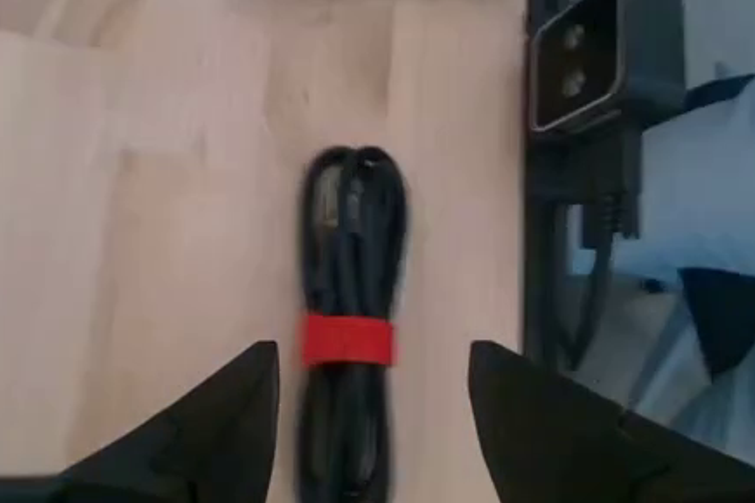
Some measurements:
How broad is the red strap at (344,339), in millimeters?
13 mm

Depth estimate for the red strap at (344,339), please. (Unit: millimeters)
164 mm

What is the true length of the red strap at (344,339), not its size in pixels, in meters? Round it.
0.03 m

